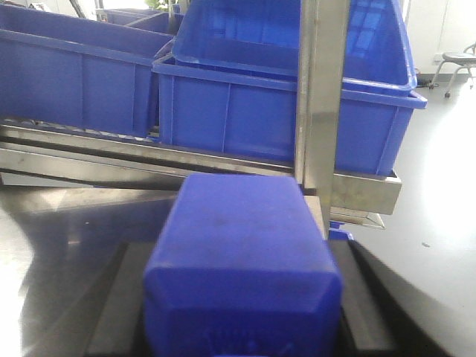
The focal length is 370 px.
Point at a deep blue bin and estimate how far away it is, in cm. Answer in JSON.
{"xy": [243, 280], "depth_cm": 7.5}
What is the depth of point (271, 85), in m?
0.623
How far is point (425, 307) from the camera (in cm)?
7.7
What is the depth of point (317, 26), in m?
0.520
